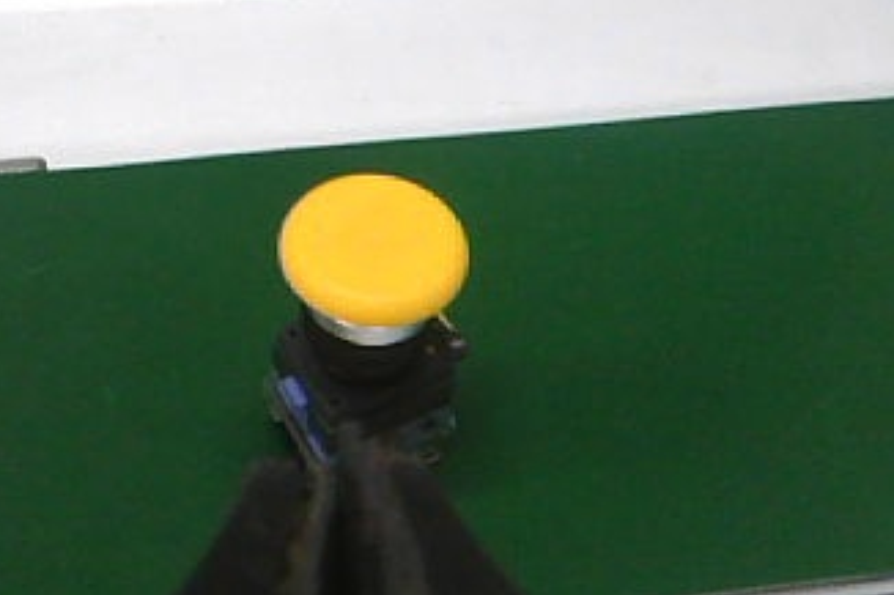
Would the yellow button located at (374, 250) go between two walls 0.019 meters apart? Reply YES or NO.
NO

